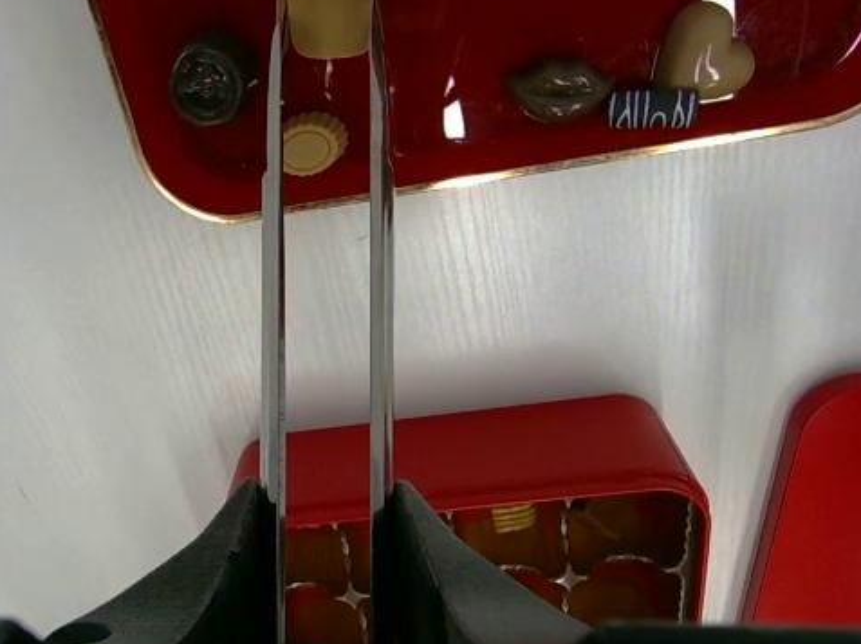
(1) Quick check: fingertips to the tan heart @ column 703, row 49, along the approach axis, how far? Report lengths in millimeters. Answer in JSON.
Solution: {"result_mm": 134}
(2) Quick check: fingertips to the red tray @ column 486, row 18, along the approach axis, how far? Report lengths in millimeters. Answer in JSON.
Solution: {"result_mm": 151}
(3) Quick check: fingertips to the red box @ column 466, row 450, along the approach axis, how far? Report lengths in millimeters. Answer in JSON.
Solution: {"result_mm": 79}
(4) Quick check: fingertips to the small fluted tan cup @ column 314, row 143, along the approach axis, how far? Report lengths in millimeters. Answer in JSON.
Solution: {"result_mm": 128}
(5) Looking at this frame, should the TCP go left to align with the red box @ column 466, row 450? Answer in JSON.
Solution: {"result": false}
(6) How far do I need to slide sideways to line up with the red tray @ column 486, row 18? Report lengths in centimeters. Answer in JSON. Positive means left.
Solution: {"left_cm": -4.9}
